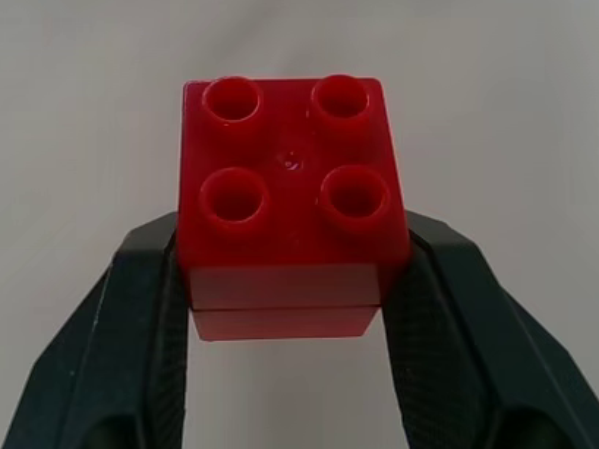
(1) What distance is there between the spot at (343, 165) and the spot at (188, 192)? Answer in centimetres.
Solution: about 2 centimetres
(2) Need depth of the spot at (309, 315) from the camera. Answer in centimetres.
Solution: about 9 centimetres
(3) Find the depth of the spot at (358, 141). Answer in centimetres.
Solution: about 8 centimetres
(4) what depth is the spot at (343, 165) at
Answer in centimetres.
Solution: about 8 centimetres
